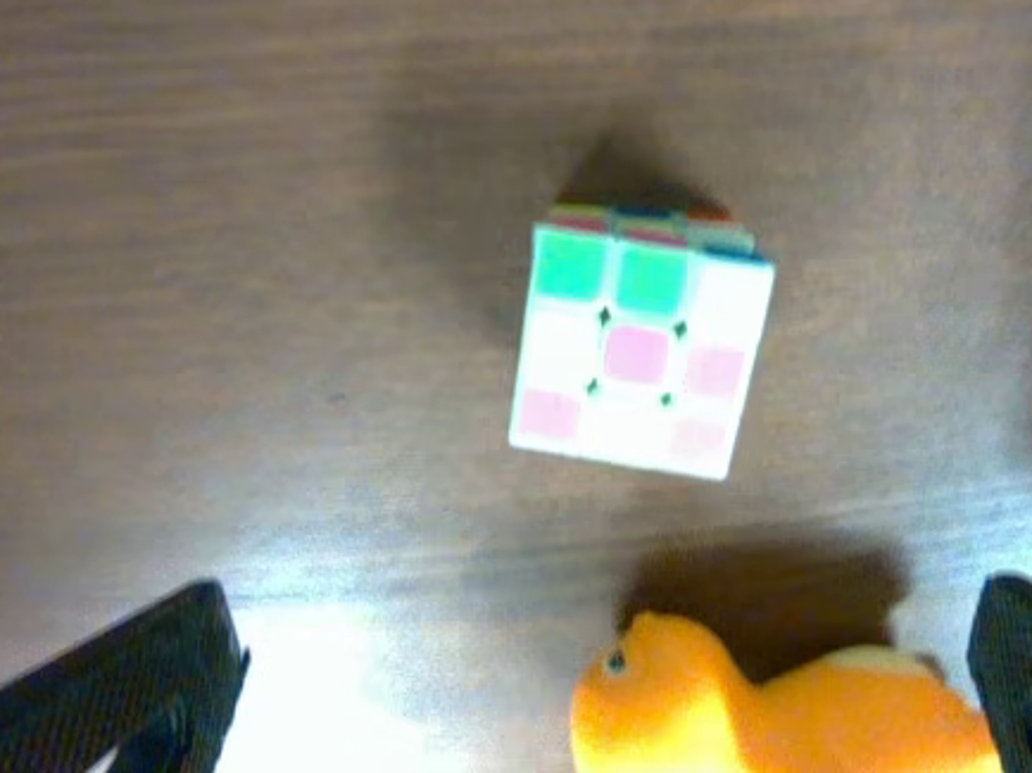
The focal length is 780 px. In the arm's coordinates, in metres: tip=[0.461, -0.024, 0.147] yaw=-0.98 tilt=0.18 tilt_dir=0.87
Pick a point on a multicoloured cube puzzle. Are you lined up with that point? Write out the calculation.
Multicoloured cube puzzle: at (650, 274)
Spot straight below the gripper: (633, 373)
Offset right in the image ~ 0.003 m
Offset up in the image ~ 0.024 m
Image right, in the arm's axes = (cos(yaw), sin(yaw)) = (cos(-0.98), sin(-0.98)) = (0.557, -0.830)
Image up, in the arm's axes = (-sin(yaw), cos(yaw)) = (0.830, 0.557)
Move = offset right * image right + offset up * image up = 0.003 * (0.557, -0.830) + 0.024 * (0.830, 0.557) = (0.022, 0.011) m
Goal = tip + move = (0.461, -0.024) + (0.022, 0.011) = (0.483, -0.013) m
Distance to move = sqrt(0.022**2 + 0.011**2) = 0.025 m
Lined up (within 0.02 m)? 0.025 >= 0.02, so no
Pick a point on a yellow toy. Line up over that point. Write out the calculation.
Yellow toy: at (857, 712)
Spot straight below the gripper: (633, 373)
Offset right in the image ~ 0.070 m
Offset up in the image ~ -0.114 m
Image right, in the arm's axes = (cos(yaw), sin(yaw)) = (cos(-0.98), sin(-0.98)) = (0.557, -0.830)
Image up, in the arm's axes = (-sin(yaw), cos(yaw)) = (0.830, 0.557)
Move = offset right * image right + offset up * image up = 0.070 * (0.557, -0.830) + (-0.114) * (0.830, 0.557) = (-0.056, -0.122) m
Goal = tip + move = (0.461, -0.024) + (-0.056, -0.122) = (0.405, -0.146) m
Distance to move = sqrt((-0.056)**2 + (-0.122)**2) = 0.134 m
Lined up already (within 0.02 m)? 0.134 >= 0.02, so no
